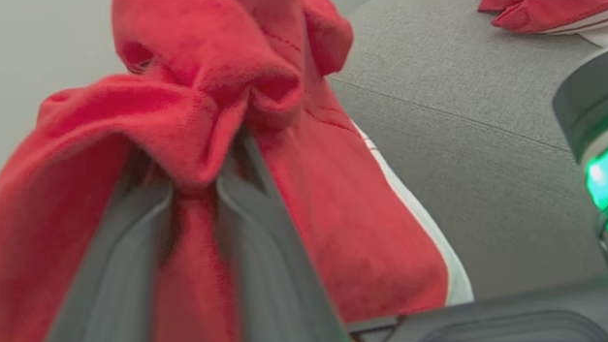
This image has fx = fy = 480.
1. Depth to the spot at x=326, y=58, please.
5.9 in
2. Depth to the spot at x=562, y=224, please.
17.3 in
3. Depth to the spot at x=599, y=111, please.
5.6 in
